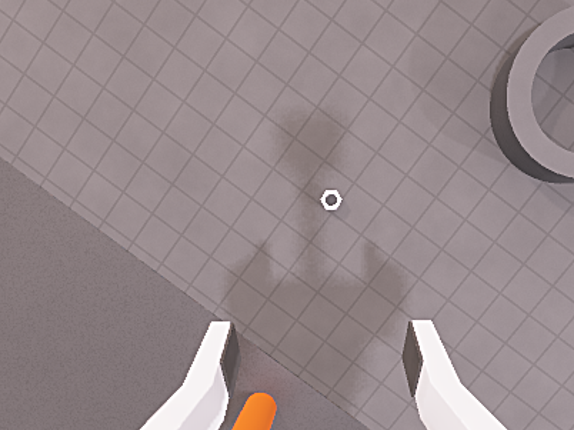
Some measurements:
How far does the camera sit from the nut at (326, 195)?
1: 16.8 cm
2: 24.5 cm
2
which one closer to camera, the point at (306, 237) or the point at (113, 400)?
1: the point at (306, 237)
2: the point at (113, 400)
1
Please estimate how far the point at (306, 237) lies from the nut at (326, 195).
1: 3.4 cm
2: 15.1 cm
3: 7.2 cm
1
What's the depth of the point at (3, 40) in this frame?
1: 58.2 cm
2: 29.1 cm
2
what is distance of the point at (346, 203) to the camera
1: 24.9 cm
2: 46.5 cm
1
